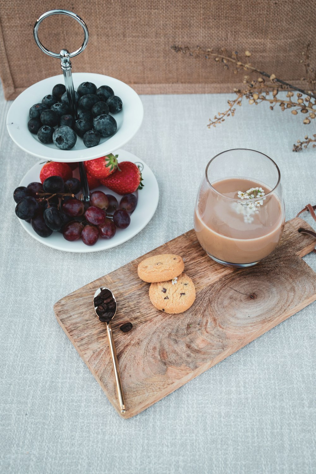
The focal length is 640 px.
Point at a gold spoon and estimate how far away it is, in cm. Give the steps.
Pixel: (107, 319)
Endpoints: (102, 286), (124, 412)
Size in the image = √((124 − 102)² + (412 − 286)²) = 128 px
Actual size ≈ 12.7 cm
Distance from the camera = focal length × actual size / size in the image = 640 × 12.7 / 128 = 63.5 cm
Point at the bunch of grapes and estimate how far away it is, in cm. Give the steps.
Pixel: (72, 210)
Endpoints: (15, 201), (130, 219)
Size in the image = √((130 − 15)² + (219 − 201)²) = 116 px
Actual size ≈ 12.7 cm
Distance from the camera = focal length × actual size / size in the image = 640 × 12.7 / 116 = 70.1 cm
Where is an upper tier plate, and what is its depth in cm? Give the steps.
Pixel: (78, 150)
Endpoints: (6, 125), (143, 113)
Size in the image = √((143 − 6)² + (125 − 113)²) = 138 px
Actual size ≈ 14.3 cm
Distance from the camera = focal length × actual size / size in the image = 640 × 14.3 / 138 = 66.3 cm
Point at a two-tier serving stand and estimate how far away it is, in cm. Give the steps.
Pixel: (80, 151)
Endpoints: (42, 15), (116, 244)
Size in the image = √((116 − 42)² + (244 − 15)²) = 241 px
Actual size ≈ 25.7 cm
Distance from the camera = focal length × actual size / size in the image = 640 × 25.7 / 241 = 68.2 cm
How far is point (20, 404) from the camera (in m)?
0.602
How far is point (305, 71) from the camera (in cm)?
91.5
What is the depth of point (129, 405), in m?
0.579
